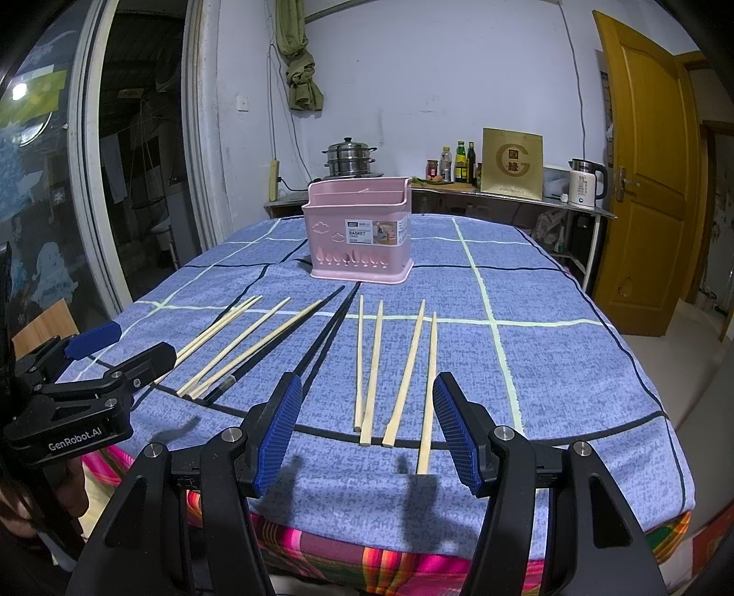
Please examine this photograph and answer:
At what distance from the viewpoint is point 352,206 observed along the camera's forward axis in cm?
35.1

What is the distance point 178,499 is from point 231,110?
60.44 inches

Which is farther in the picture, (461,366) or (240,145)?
(240,145)

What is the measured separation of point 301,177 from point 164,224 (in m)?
1.487

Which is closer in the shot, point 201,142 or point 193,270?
point 193,270

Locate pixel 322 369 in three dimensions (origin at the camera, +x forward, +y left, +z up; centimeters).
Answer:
(24.6, 3.8, -5.5)

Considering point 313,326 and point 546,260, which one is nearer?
point 313,326

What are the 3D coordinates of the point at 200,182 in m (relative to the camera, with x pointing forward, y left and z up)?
(1.115, 0.807, 0.617)

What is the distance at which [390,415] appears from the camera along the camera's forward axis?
198 millimetres

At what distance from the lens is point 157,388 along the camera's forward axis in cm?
22.1

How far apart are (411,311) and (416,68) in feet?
5.701

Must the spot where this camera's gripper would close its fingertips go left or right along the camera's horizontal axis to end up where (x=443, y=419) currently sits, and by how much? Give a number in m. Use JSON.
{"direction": "right", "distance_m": 0.029}

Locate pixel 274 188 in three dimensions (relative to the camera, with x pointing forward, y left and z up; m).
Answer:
(1.412, 0.506, 0.665)

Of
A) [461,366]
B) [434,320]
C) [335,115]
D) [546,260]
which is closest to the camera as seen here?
[461,366]

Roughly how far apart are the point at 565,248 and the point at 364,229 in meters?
1.569

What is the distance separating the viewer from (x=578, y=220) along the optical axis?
49.21 inches

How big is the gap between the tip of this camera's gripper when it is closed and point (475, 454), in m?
0.068

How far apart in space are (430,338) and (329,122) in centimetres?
181.3

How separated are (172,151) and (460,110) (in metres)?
2.658

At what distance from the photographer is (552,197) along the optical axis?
1.163 m

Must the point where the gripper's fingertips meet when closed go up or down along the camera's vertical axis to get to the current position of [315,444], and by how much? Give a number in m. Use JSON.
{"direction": "down", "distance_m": 0.059}

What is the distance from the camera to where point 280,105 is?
1329 millimetres

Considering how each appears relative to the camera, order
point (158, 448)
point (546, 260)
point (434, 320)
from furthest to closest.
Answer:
point (546, 260) > point (434, 320) > point (158, 448)

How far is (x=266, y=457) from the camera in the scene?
0.228 feet

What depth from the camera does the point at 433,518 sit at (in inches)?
4.68

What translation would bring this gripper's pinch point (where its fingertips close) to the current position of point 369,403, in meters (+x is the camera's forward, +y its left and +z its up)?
(0.077, -0.002, -0.036)

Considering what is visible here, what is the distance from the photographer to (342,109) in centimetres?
149.0
